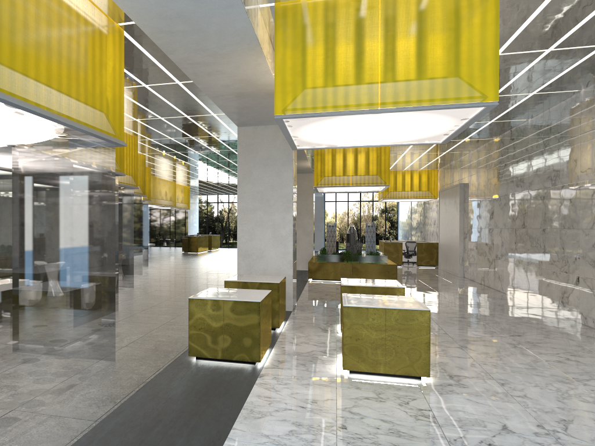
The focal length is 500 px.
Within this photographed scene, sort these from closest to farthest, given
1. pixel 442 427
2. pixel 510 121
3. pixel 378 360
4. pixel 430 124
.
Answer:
pixel 442 427 → pixel 378 360 → pixel 430 124 → pixel 510 121

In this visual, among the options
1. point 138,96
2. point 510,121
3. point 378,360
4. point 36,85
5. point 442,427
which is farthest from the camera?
point 510,121

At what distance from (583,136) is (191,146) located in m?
13.3

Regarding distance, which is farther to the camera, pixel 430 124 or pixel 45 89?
pixel 430 124

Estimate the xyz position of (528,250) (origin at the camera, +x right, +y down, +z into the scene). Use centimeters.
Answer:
(719, 92, 1824)

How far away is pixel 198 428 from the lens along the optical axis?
19.1ft

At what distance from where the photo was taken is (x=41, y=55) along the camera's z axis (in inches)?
230

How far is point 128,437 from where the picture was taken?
17.6 ft

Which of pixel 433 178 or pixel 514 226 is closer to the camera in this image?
pixel 514 226

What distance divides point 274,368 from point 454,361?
341 cm

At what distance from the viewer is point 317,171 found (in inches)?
884

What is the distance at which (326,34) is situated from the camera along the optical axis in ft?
25.9

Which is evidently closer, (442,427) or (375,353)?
(442,427)

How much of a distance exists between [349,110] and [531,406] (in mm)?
4793

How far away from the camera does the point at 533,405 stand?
7.70 metres

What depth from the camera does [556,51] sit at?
37.2 ft

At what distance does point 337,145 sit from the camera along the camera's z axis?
436 inches

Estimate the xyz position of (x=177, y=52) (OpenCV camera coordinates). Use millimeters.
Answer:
(-1980, -2883, 8199)

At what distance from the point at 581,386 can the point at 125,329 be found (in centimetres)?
842

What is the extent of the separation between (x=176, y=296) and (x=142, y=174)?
882cm

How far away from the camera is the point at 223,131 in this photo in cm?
1816

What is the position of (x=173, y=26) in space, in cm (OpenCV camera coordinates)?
(-178, -289, 712)

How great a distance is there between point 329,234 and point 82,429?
2009cm
